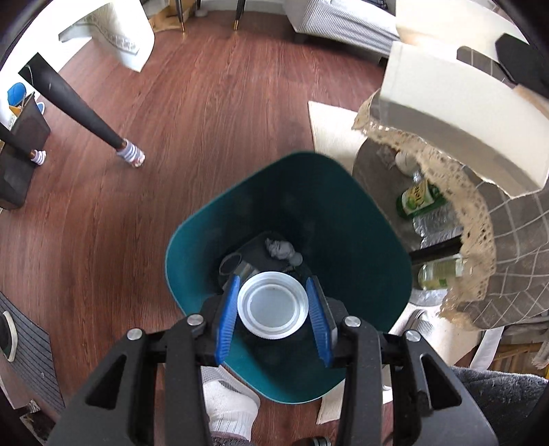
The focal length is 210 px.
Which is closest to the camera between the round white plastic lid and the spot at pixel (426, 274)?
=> The round white plastic lid.
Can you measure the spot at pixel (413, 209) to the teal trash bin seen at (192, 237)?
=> 40.5 cm.
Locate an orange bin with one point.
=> Not found.
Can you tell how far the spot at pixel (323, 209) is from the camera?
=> 30.3 cm.
